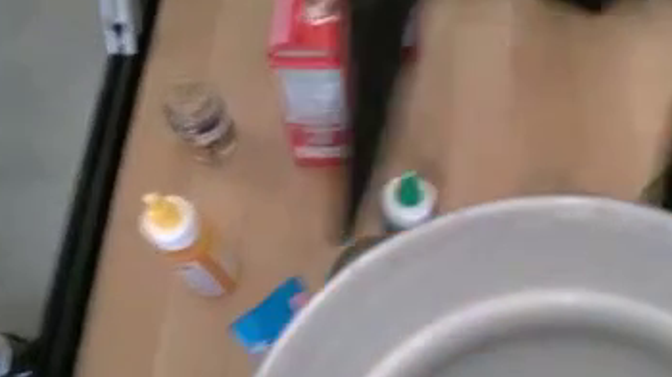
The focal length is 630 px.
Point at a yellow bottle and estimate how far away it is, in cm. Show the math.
Pixel: (177, 233)
Edges: (171, 257), (208, 227)
Apparent size = sqrt((208 - 171)^2 + (257 - 227)^2) = 48 px
Actual size: about 2.6 cm
Depth = focal length * actual size / apparent size = 630 * 2.6 / 48 = 34.1 cm
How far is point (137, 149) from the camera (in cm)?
45.5
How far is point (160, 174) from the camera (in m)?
0.45
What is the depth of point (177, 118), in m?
0.41
